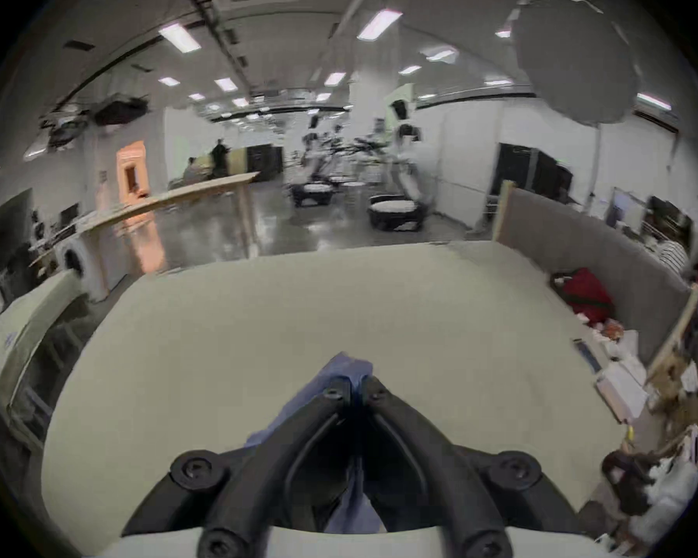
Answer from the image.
(1) What's the depth of point (268, 173) in this frame?
1) 10.0 ft
2) 21.2 ft
3) 95.7 ft
4) 45.1 ft
Solution: 2
(2) Which is further into the scene, point (293, 392) or point (477, 163)?
1) point (293, 392)
2) point (477, 163)
Solution: 2
(3) I need to know: is point (497, 174) nearer the camera than point (442, 154) is?
1) No
2) Yes
Solution: 1
(4) does the camera sit more than 15 ft from point (354, 231)
1) Yes
2) No
Solution: 2
(5) Tell me if point (445, 219) is beyond 20 ft from the camera.
1) No
2) Yes
Solution: 1
(6) Distance, point (354, 231) to point (477, 163)?
1) 6.0 ft
2) 2.9 ft
Solution: 1
